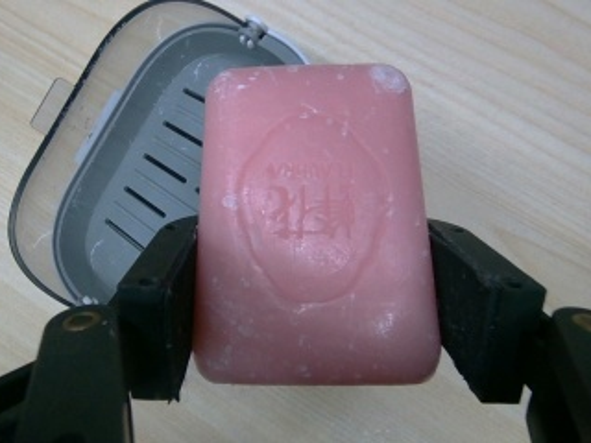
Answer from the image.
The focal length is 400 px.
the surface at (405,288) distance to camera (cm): 8.2
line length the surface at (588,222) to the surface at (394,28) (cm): 12.6
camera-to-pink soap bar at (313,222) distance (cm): 8.3
